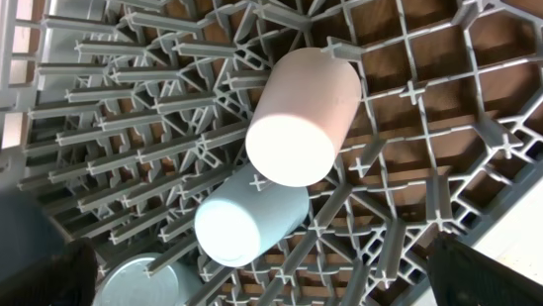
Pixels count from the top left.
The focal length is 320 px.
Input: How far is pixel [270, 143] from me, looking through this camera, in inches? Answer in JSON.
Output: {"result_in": 7.9}
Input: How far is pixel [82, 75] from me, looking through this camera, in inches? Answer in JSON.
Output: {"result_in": 16.0}
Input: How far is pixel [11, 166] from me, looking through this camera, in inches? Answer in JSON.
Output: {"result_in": 16.6}
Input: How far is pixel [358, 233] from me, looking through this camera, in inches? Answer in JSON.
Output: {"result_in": 11.4}
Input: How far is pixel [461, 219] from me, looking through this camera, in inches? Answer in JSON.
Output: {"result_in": 10.0}
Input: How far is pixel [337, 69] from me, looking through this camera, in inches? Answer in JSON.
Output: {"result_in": 8.9}
